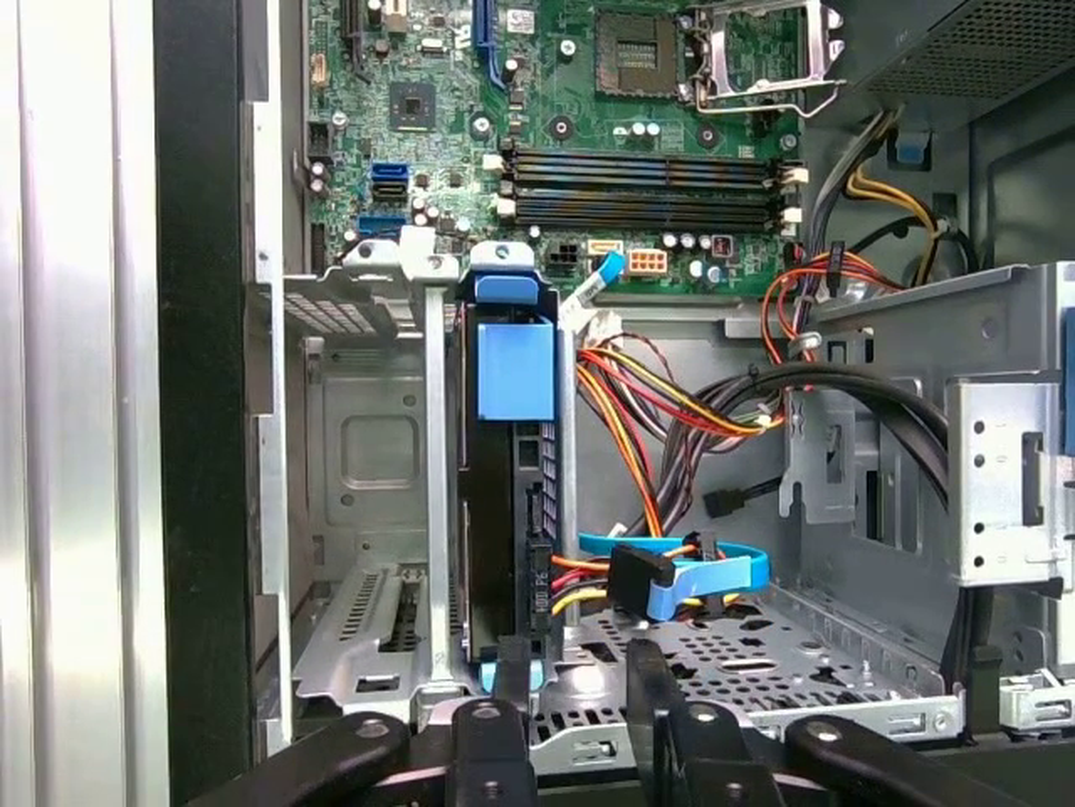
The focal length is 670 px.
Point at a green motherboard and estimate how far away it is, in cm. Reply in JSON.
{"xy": [434, 88], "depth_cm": 31.3}
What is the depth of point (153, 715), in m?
0.319
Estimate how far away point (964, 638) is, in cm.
21.5
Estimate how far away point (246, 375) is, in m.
0.157
